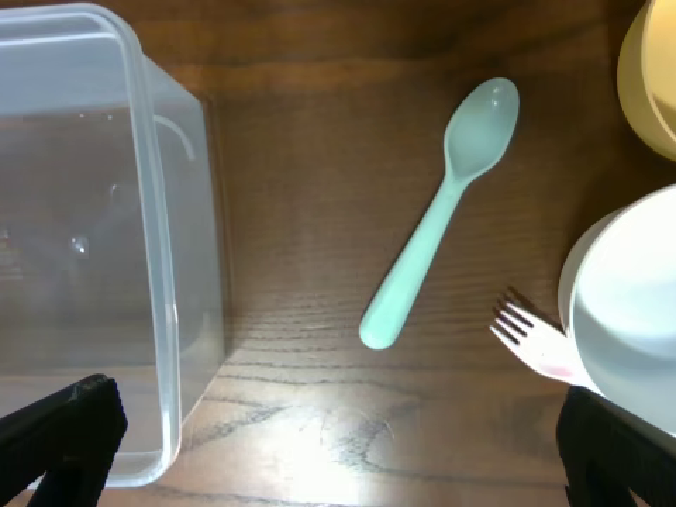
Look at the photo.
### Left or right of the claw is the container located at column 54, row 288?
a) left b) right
a

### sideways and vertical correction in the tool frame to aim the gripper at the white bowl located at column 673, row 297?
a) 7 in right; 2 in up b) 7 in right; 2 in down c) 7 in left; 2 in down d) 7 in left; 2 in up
b

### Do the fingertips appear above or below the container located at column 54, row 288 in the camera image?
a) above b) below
b

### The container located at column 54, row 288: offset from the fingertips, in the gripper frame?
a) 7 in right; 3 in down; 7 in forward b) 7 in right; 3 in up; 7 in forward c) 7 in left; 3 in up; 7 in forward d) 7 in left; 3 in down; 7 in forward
d

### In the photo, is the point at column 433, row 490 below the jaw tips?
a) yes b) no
a

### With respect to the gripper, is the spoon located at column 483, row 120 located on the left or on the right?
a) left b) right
b

